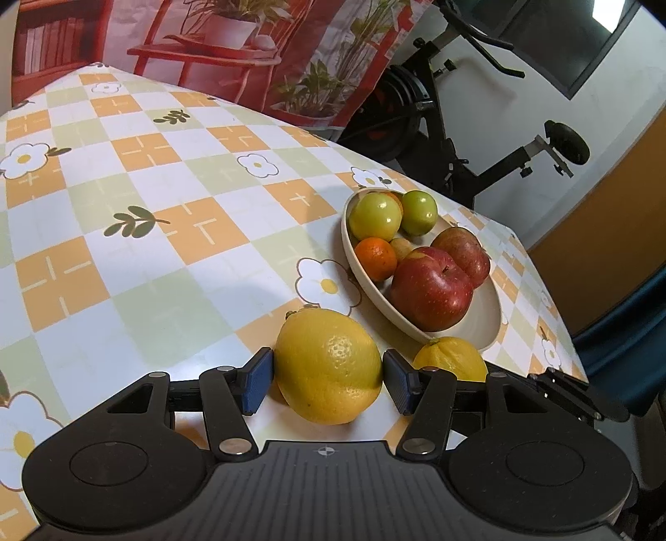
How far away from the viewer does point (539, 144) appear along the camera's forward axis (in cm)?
86.3

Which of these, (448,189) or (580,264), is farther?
(448,189)

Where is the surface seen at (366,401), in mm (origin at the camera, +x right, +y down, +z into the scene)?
(19, 58, 142)

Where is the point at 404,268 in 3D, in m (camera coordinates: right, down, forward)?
(0.057, -0.010, 0.224)

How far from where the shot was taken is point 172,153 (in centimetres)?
24.6

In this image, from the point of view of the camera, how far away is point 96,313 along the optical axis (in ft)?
0.461

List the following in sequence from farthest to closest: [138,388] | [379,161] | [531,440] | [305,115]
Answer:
[379,161]
[305,115]
[138,388]
[531,440]

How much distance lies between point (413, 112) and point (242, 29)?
2.535 ft

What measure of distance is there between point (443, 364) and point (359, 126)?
4.395 feet

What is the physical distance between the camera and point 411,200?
313 millimetres

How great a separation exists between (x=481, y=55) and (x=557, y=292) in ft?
3.711

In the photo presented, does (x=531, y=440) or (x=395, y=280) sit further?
(x=395, y=280)

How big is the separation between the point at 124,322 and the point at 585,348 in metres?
1.091

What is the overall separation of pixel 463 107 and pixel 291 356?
1.520m

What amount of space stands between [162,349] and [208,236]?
93 mm

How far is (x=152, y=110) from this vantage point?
0.273 m

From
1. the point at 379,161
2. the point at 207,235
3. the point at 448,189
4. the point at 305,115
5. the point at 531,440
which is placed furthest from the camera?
the point at 379,161

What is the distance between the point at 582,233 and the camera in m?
0.653

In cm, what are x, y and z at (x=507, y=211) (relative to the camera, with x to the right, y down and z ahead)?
(85.8, -33.4, 128.1)

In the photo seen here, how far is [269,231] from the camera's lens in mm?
244

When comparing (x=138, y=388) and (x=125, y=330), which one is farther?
(x=125, y=330)

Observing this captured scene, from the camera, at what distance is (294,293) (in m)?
0.220

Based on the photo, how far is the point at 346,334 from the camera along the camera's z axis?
0.481 ft
